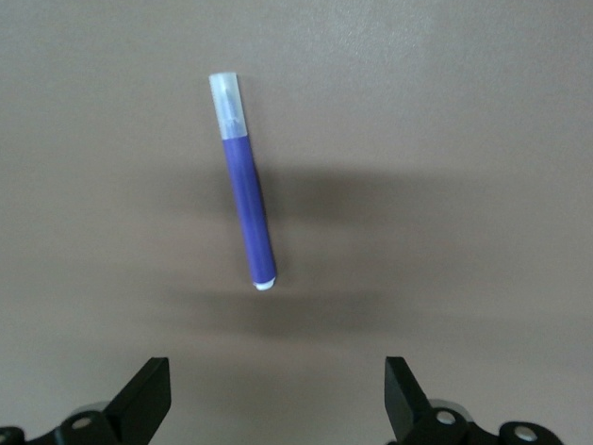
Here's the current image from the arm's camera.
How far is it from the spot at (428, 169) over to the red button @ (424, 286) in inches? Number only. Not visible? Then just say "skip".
skip
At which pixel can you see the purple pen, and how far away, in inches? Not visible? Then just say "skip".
(247, 200), 8.7 inches
